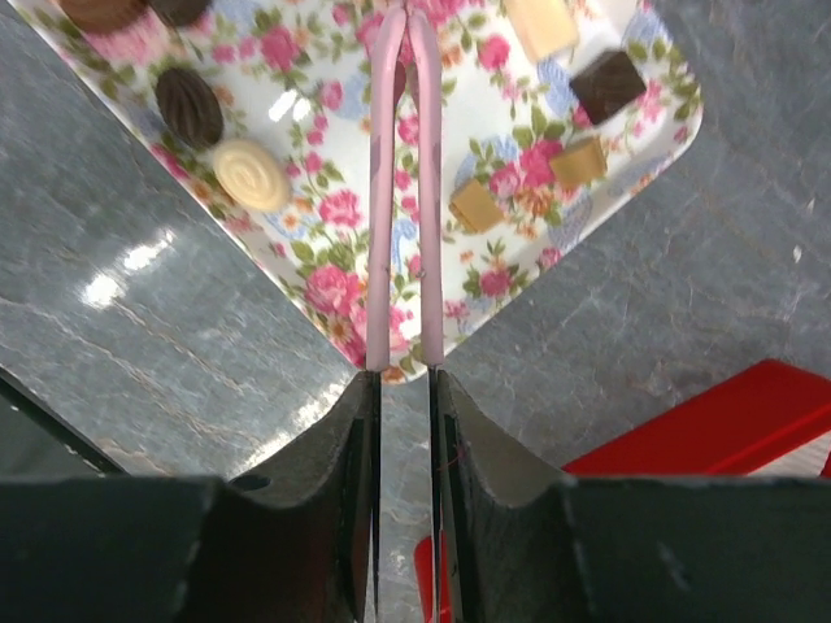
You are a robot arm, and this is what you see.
**Question:** The dark square chocolate at (610, 83): which way does the tray at (283, 64) have to move to get there, right or left?
[1] right [2] left
**Answer:** 1

**Question:** Tell me whether the tray at (283, 64) is left or right of the tan chocolate at (474, 207) in the image.
[1] left [2] right
**Answer:** 1

**Question:** As seen in the frame, should the tan chocolate at (474, 207) be carried up or down to reach the dark square chocolate at (610, 83)?
[1] down [2] up
**Answer:** 2

